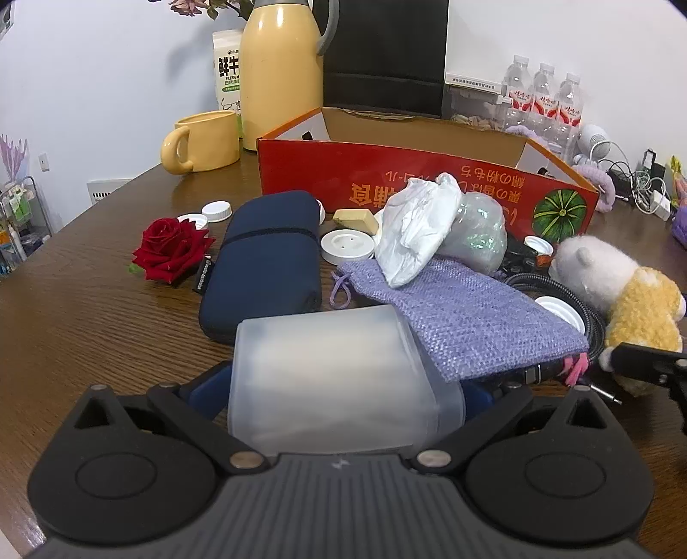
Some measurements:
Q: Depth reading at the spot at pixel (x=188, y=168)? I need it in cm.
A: 39.0
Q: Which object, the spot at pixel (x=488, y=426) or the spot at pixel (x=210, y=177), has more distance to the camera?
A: spot at pixel (x=210, y=177)
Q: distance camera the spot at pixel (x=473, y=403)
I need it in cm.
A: 10.6
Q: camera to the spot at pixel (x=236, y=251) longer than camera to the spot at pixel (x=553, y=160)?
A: no
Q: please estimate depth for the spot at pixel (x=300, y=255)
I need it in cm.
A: 18.5
